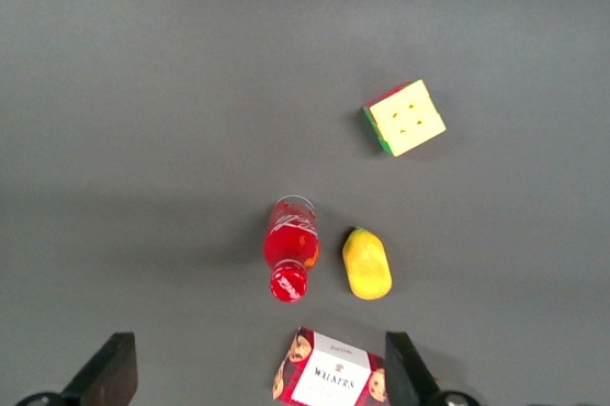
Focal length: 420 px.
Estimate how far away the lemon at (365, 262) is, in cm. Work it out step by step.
Real span ~ 8.0 cm
Edge pixels: (357, 228), (375, 299)
Span in the image = sqrt((375 - 357)**2 + (299 - 228)**2) = 73 px
Depth = focal length * real span / span in the image = 420 * 8.0 / 73 = 46.0 cm
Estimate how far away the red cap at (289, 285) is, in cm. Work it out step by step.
Real span ~ 3.1 cm
Edge pixels: (289, 260), (289, 302)
Span in the image = 302 - 260 = 42 px
Depth = focal length * real span / span in the image = 420 * 3.1 / 42 = 31.0 cm
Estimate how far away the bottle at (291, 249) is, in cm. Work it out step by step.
Real span ~ 5.1 cm
Edge pixels: (263, 249), (318, 249)
Span in the image = 318 - 263 = 55 px
Depth = focal length * real span / span in the image = 420 * 5.1 / 55 = 38.9 cm
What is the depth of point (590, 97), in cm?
46.0
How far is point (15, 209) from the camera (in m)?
0.51
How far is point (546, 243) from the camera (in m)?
0.50
